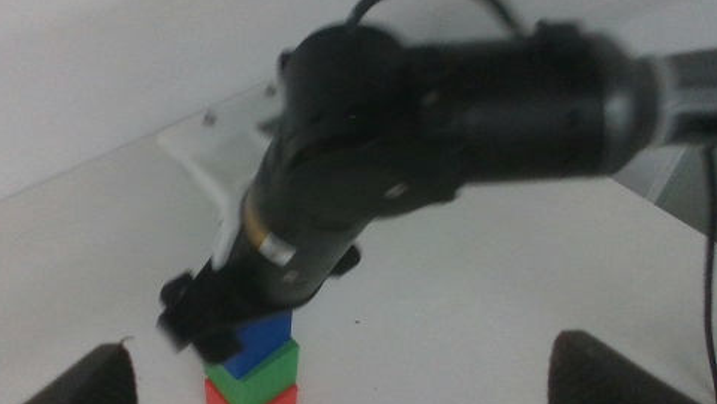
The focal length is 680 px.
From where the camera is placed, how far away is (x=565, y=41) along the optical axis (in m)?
0.24

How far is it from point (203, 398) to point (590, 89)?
429 millimetres

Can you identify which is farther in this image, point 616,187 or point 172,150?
point 616,187

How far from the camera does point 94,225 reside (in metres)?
0.68

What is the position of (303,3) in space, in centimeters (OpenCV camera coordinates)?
(-6.8, -24.8, 84.9)

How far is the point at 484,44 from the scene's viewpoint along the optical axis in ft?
0.81

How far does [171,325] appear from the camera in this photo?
1.186 ft

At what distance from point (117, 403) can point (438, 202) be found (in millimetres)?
181

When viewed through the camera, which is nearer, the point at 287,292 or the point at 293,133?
the point at 293,133

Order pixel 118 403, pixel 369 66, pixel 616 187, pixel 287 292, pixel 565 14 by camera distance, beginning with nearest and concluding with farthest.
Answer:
pixel 118 403 → pixel 369 66 → pixel 287 292 → pixel 616 187 → pixel 565 14

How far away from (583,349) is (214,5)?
0.71m

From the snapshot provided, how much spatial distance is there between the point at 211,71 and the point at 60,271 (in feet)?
0.96

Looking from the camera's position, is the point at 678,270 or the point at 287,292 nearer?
the point at 287,292

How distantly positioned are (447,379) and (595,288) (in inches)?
7.56

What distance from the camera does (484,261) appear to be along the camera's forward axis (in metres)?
0.69

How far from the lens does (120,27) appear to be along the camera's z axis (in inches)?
26.48

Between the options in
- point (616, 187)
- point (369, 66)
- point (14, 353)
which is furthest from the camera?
point (616, 187)

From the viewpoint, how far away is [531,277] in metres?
0.68

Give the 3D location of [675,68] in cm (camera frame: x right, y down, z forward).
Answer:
(11.2, -4.7, 24.9)

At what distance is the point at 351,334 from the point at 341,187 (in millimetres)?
382

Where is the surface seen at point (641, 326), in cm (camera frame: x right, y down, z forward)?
(26.5, 11.7, 65.3)

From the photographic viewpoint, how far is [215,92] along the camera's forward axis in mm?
822

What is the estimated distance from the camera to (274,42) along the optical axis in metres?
0.85
